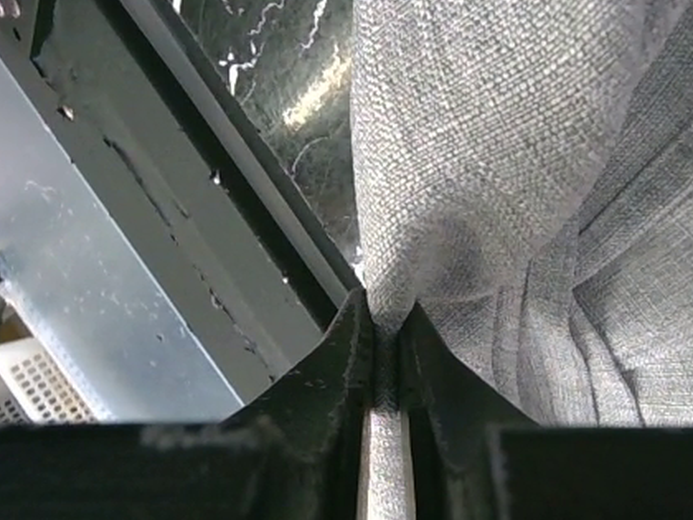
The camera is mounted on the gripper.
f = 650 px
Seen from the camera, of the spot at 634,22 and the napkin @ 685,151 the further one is the napkin @ 685,151.
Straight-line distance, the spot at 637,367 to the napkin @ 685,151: 2.2 inches.
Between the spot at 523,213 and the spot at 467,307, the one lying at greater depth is the spot at 467,307.
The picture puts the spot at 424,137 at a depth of 3.9 inches.
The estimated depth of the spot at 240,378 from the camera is 13.8 inches.
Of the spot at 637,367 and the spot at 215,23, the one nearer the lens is the spot at 637,367.
